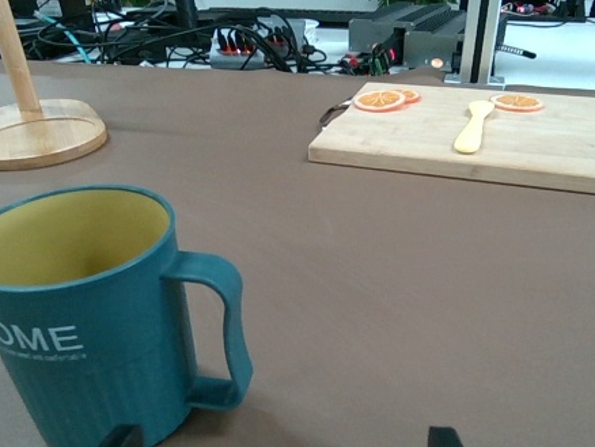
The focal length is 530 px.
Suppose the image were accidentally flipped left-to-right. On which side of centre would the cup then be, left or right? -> right
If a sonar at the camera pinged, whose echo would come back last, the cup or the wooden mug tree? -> the wooden mug tree
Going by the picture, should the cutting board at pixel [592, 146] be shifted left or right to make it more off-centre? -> right
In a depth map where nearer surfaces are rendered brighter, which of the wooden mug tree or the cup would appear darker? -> the wooden mug tree
